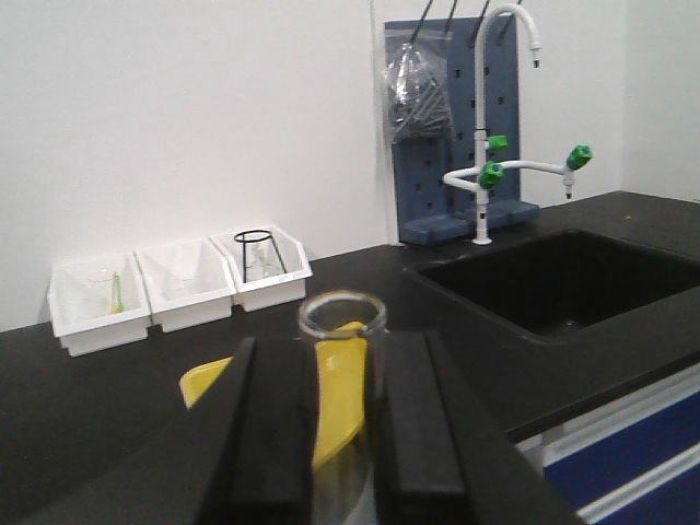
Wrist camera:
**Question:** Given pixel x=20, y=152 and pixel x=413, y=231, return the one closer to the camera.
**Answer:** Pixel x=20, y=152.

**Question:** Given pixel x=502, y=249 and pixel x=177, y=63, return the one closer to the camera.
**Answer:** Pixel x=177, y=63.

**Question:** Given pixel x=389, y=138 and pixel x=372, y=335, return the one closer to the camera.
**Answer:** Pixel x=372, y=335.

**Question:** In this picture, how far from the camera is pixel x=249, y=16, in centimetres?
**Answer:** 115.0 cm.

